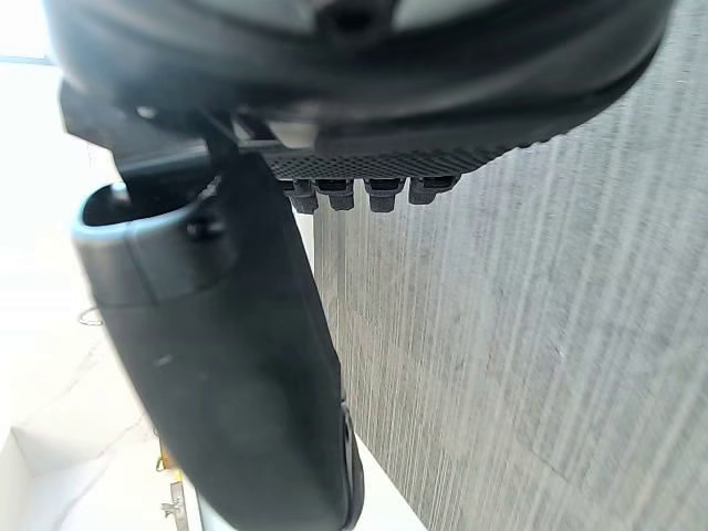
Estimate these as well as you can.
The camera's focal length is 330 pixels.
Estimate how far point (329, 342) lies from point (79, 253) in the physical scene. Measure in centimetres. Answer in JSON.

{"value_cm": 4.1}

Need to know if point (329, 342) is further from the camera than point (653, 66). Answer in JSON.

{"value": false}

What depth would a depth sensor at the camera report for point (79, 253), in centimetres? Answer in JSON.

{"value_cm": 4.2}

